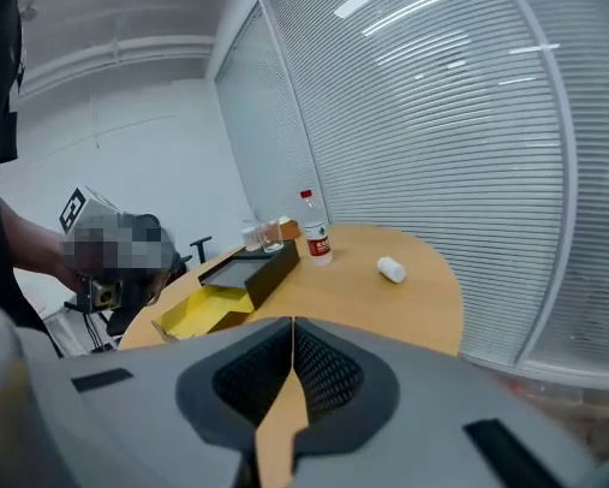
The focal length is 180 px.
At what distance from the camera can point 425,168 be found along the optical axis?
1.922 ft

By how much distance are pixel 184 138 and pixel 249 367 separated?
2.275 metres

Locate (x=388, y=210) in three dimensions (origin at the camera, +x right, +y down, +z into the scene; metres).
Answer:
(0.387, -0.148, 0.785)

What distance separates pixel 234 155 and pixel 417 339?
2.014 m

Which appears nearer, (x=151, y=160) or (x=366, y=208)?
(x=366, y=208)

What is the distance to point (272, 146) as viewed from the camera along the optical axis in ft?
3.905

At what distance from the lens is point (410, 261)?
44.2cm

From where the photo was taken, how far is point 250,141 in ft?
4.494

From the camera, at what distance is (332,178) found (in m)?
0.945

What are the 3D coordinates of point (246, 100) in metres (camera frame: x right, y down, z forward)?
(-0.463, -1.166, 1.176)

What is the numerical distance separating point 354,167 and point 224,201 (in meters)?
1.549

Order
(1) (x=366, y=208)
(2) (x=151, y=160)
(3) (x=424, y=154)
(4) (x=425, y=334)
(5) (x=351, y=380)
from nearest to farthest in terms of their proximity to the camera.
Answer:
(5) (x=351, y=380), (4) (x=425, y=334), (3) (x=424, y=154), (1) (x=366, y=208), (2) (x=151, y=160)

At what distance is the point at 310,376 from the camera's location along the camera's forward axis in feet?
0.276

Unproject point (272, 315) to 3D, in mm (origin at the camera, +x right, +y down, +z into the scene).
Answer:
(-71, 159, 386)

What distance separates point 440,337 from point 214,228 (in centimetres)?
203.4

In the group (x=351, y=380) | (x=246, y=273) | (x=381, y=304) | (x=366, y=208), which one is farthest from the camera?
(x=366, y=208)

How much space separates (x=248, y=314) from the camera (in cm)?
39.6

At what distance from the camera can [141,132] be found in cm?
126.6

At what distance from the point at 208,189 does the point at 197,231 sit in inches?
18.50

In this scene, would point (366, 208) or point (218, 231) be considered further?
point (218, 231)

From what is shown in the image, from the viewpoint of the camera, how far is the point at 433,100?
44.6 centimetres

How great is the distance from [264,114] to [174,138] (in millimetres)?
1179

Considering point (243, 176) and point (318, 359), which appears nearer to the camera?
point (318, 359)
